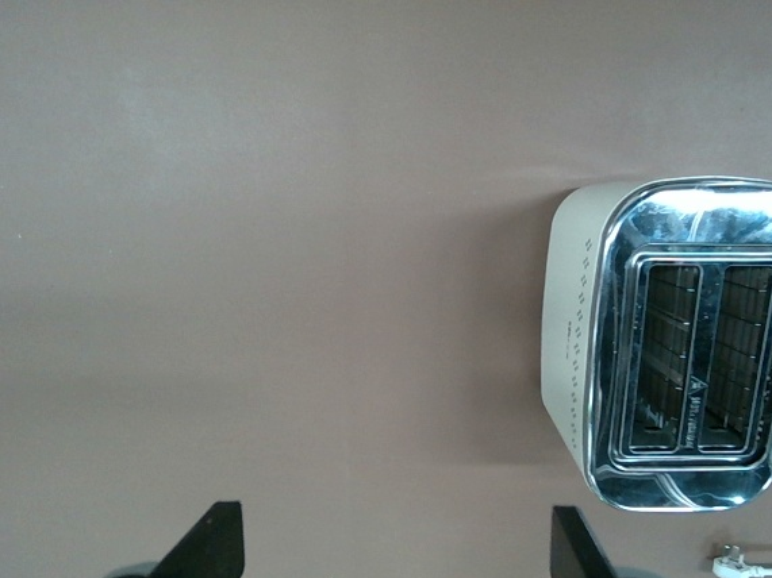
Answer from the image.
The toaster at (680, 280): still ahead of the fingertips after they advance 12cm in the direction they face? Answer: yes
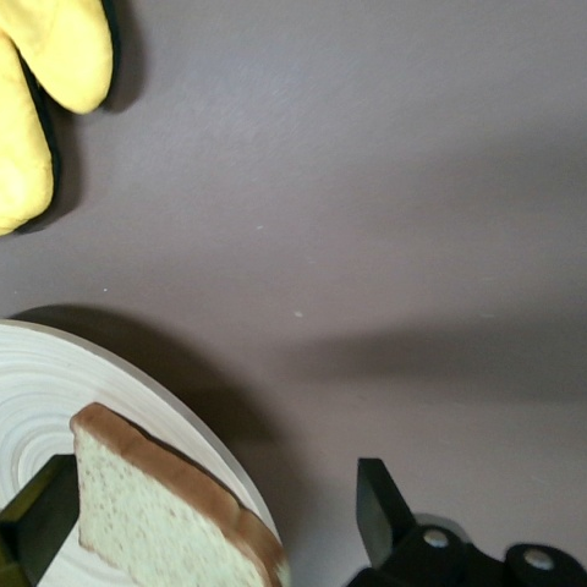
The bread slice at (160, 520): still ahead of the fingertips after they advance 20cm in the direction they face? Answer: no
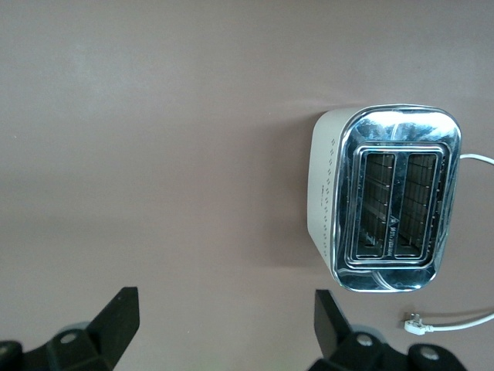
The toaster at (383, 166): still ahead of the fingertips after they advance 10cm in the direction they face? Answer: yes
